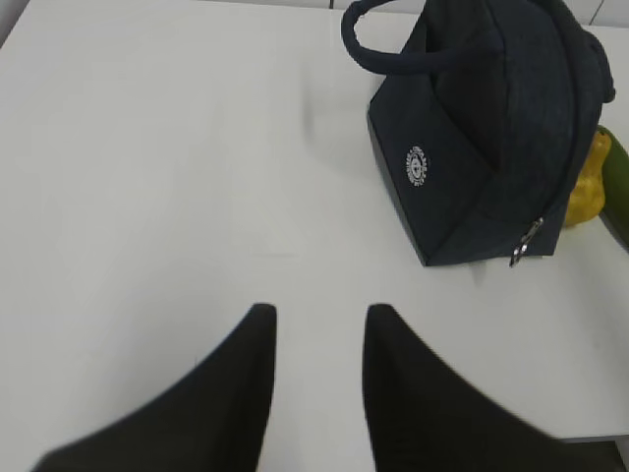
Q1. What's the z-distance of the lunch bag at pixel [482, 147] from the camera? A rough figure will do.
A1. 0.33 m

Q2. Of the spot at [271, 241] and the spot at [249, 89], which sits deeper in the scene?
A2. the spot at [249, 89]

Q3. Tell me the distance from the camera to the spot at [73, 47]. A rough figure will do.
A3. 0.57 m

Q4. The spot at [628, 124]: how much farther than the spot at [108, 416]? A rough figure will do.
A4. 0.22 m

